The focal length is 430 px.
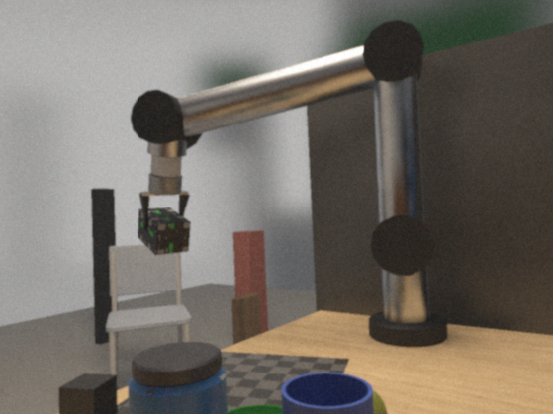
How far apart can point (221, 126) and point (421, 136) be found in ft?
1.41

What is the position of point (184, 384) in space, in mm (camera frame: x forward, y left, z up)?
(338, 71, -138)

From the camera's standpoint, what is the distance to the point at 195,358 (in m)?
0.36

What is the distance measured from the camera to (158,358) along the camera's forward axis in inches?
14.26

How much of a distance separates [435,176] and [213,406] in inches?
28.30

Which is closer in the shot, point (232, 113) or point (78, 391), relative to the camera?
point (78, 391)

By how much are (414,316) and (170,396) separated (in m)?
0.56

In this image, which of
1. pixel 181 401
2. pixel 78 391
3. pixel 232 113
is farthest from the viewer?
pixel 232 113

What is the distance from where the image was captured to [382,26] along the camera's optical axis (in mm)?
787

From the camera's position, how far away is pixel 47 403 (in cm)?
242.1

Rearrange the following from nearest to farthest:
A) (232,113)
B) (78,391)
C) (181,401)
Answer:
(181,401) < (78,391) < (232,113)

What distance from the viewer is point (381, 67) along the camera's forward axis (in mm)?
786

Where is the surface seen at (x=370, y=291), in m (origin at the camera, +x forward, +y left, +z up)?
(1.000, -0.216, -0.195)

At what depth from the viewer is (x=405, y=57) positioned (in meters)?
0.77

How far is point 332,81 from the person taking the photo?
32.39 inches

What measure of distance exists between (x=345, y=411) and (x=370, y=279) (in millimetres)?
731

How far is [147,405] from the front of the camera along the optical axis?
1.096ft

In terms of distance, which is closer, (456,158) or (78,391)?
(78,391)

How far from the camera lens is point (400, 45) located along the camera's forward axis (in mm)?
777

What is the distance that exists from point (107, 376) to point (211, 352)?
9.49 inches

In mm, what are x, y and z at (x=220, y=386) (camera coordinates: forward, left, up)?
(357, 46, -147)

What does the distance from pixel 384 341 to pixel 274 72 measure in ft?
1.80
